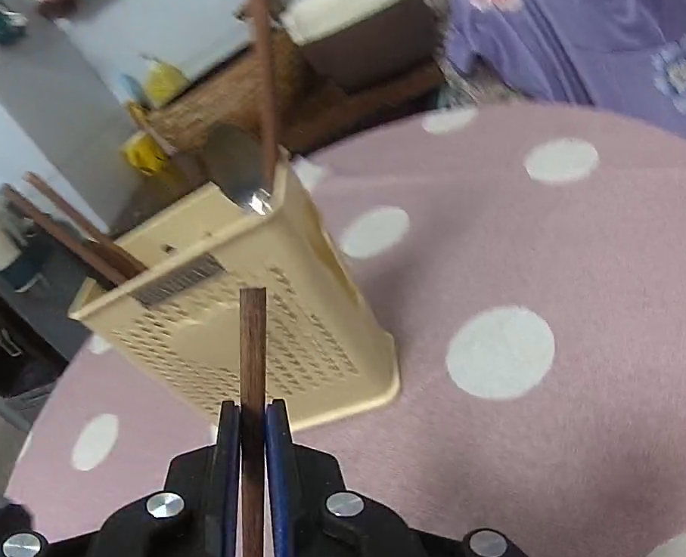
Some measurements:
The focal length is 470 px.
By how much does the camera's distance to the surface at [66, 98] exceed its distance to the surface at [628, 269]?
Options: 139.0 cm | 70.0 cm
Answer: 70.0 cm
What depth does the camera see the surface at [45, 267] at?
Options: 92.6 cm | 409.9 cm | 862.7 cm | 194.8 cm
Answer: 92.6 cm
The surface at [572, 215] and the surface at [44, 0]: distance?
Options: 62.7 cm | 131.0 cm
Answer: 131.0 cm
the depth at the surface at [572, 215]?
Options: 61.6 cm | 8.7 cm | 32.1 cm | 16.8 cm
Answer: 32.1 cm
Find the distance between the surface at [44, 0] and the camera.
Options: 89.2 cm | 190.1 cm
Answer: 89.2 cm
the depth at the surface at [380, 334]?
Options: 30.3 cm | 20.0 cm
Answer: 30.3 cm
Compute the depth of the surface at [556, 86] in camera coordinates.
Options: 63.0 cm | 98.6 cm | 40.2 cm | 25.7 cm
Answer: 63.0 cm
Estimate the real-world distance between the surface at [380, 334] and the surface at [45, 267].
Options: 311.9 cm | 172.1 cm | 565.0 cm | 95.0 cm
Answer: 95.0 cm
